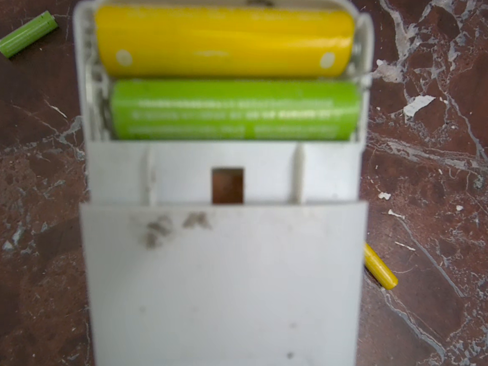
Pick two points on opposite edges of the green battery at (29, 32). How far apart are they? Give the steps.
True size ~ 4.3 cm
Edge pixels: (0, 51), (53, 18)
Apparent size = sqrt((53 - 0)**2 + (51 - 18)**2) = 62 px
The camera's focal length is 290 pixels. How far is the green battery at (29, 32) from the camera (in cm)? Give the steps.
Depth = focal length * true size / apparent size = 290 * 4.3 / 62 = 20.1 cm
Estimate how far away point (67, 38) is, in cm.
21.3
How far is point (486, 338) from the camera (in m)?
0.20
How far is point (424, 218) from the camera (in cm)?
20.5
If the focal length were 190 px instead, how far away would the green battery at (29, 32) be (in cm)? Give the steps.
Depth = focal length * true size / apparent size = 190 * 4.3 / 62 = 13.2 cm
